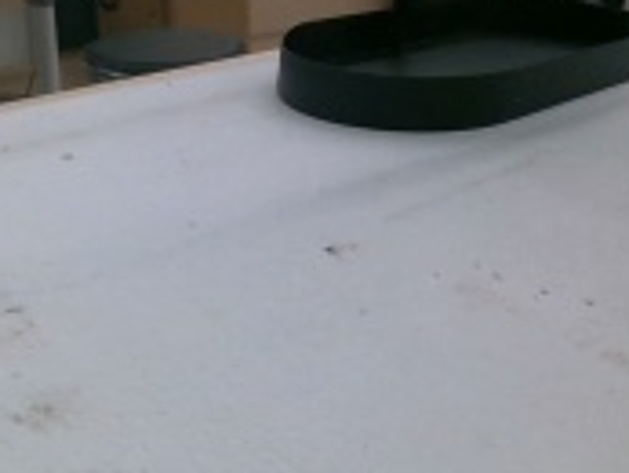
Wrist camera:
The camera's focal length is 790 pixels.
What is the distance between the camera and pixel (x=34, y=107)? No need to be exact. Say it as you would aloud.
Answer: Forty-five centimetres
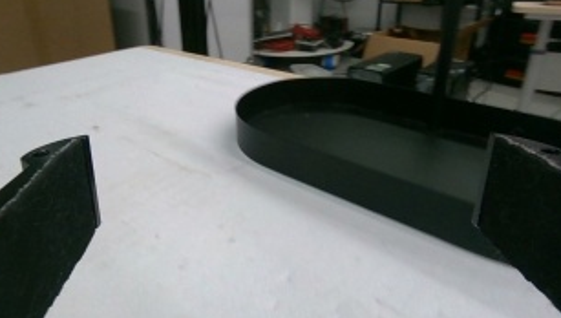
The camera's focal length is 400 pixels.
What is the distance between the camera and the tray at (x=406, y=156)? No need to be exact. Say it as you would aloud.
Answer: Thirty-two centimetres
